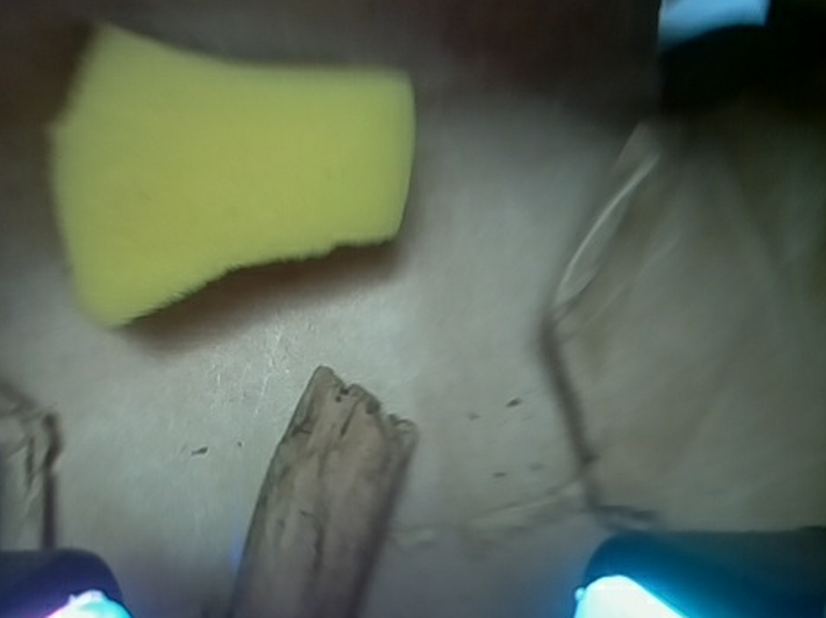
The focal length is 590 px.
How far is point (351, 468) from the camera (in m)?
0.105
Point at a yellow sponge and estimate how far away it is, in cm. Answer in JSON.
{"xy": [201, 168], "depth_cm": 8.8}
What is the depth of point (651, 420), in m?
0.112
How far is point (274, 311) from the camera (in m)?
0.116
